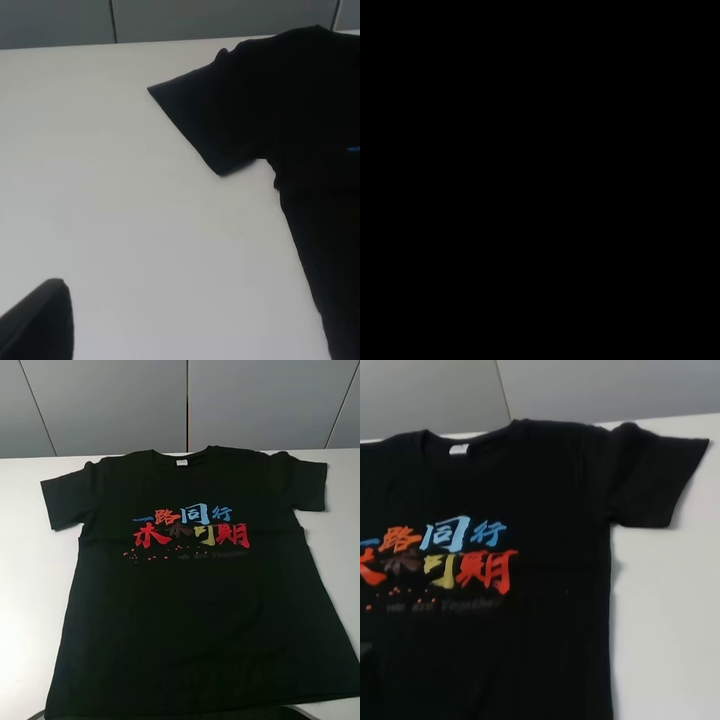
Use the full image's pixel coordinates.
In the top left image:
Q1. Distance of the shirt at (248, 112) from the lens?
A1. The distance between the lens and the shirt at (248, 112) is 49.7 cm.

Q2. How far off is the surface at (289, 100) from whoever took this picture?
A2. The distance between the lens and the surface at (289, 100) is 50.3 cm.

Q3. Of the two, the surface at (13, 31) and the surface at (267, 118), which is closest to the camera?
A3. When the surface at (13, 31) and the surface at (267, 118) are compared by distance to the camera, the closer is the surface at (267, 118).

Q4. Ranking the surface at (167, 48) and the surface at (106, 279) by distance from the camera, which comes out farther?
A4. Depth comparison of the surface at (167, 48) and the surface at (106, 279): the farther is the surface at (167, 48).

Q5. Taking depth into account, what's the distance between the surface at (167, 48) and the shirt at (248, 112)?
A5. The distance of the surface at (167, 48) from the shirt at (248, 112) is about 20.0 cm.

